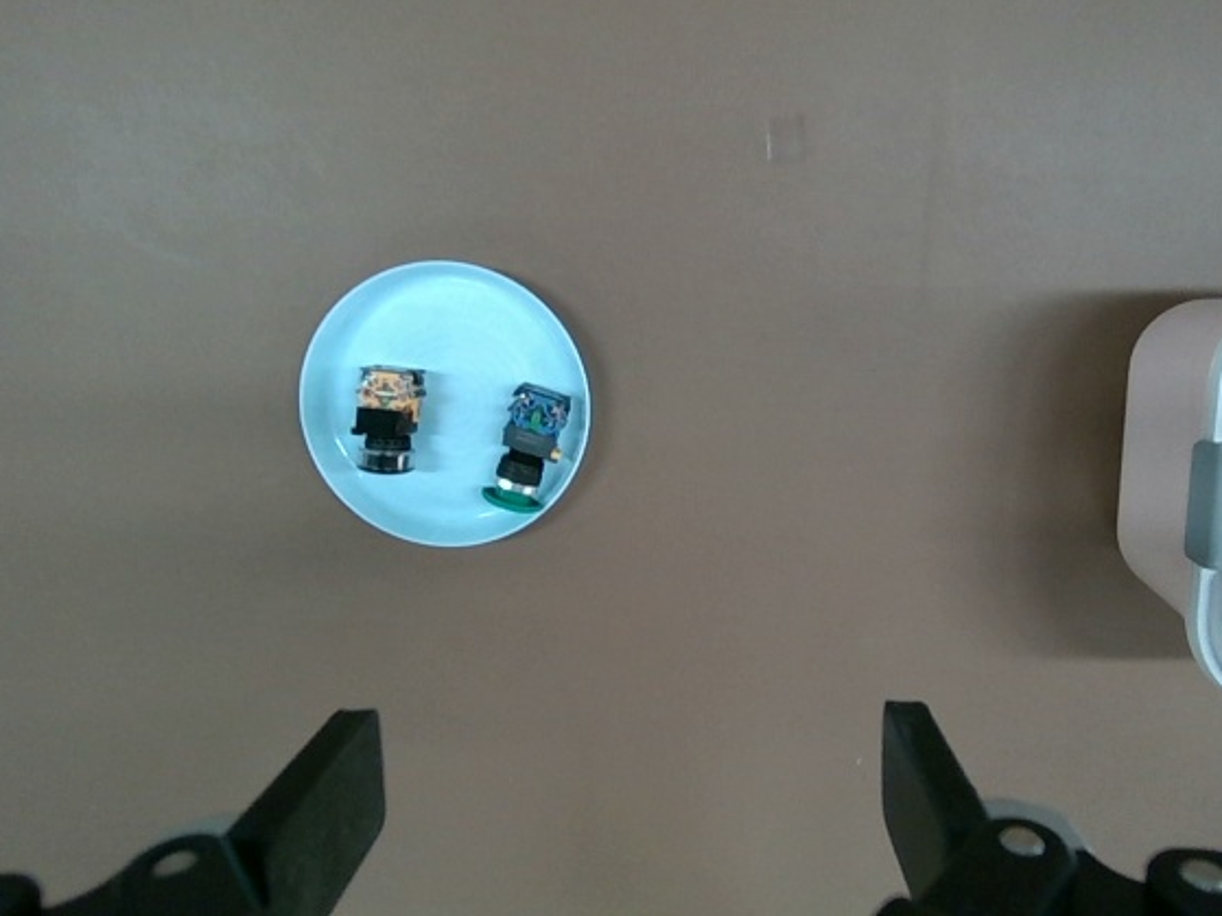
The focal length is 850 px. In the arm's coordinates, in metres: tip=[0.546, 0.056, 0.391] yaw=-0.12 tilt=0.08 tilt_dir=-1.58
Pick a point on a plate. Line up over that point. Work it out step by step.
Plate: at (462, 324)
Going straight down, the gripper lands at: (670, 392)
Offset right in the image ≈ -0.133 m
Offset up in the image ≈ 0.047 m
Image right, in the arm's axes = (cos(yaw), sin(yaw)) = (cos(-0.12), sin(-0.12)) = (0.993, -0.120)
Image up, in the arm's axes = (-sin(yaw), cos(yaw)) = (0.120, 0.993)
Move = offset right × image right + offset up × image up = -0.133 × (0.993, -0.120) + 0.047 × (0.120, 0.993) = (-0.126, 0.063) m
New position = tip + move = (0.546, 0.056) + (-0.126, 0.063) = (0.420, 0.119) m
Distance to move = √((-0.126)² + 0.063²) = 0.141 m
Already lined up (within 0.02 m)? 0.141 ≥ 0.02, so no
